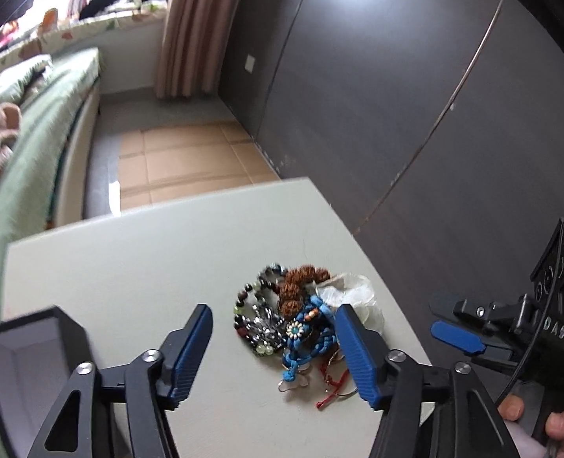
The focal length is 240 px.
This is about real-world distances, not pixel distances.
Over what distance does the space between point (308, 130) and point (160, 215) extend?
0.746 metres

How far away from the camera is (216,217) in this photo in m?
0.276

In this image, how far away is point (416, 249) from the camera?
0.584 metres

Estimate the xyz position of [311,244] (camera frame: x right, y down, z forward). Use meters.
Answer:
(0.036, 0.018, 0.290)

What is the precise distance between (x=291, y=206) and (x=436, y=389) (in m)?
0.279

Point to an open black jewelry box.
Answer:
(30, 369)

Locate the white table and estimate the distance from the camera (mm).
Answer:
(133, 270), 203 mm

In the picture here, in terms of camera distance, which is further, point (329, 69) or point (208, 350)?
point (329, 69)

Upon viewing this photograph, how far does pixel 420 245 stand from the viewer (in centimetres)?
57.1

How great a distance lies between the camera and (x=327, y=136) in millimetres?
785

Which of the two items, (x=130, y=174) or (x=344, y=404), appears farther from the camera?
(x=130, y=174)

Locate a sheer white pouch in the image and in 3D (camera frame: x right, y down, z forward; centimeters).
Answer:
[353, 293], at (7.1, 6.2, 22.4)

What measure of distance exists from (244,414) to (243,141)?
4.083ft

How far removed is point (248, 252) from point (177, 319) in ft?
0.343

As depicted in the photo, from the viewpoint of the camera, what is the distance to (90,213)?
689 mm

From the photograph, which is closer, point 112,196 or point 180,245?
point 180,245

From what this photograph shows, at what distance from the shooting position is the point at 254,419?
153 millimetres

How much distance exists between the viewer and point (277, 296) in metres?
0.235

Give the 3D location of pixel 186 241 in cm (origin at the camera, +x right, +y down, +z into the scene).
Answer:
(-10.2, 1.2, 24.3)

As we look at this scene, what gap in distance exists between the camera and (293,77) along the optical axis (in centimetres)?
85.4
